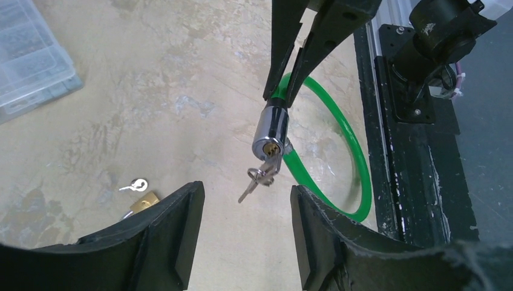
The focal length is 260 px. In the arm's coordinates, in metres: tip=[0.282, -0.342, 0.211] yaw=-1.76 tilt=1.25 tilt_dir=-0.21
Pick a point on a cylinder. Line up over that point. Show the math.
Cylinder: pixel (270, 130)
Spot straight below the gripper: (239, 227)
Gap right in the image ≈ 0.014 m
Gap up in the image ≈ 0.041 m
Image right, in the arm's axes = (cos(yaw), sin(yaw)) = (cos(-1.76), sin(-1.76)) = (-0.188, -0.982)
Image up, in the arm's axes = (-sin(yaw), cos(yaw)) = (0.982, -0.188)
Move = gap right * image right + gap up * image up = 0.014 * (-0.188, -0.982) + 0.041 * (0.982, -0.188) = (0.038, -0.021) m
Target = tip + move = (0.282, -0.342) + (0.038, -0.021) = (0.320, -0.363) m
Distance to move = sqrt(0.038^2 + (-0.021)^2) = 0.043 m
Lined up already (within 0.02 m)? 0.043 >= 0.02, so no
